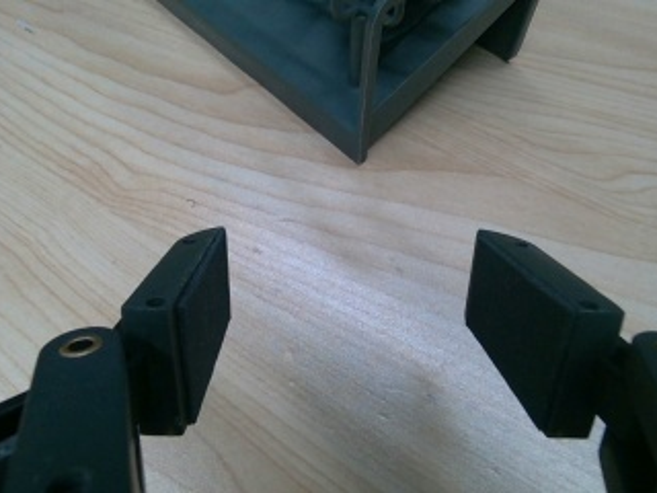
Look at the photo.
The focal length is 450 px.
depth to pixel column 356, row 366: 13 cm
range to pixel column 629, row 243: 15 cm
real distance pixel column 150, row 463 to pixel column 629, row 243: 16 cm
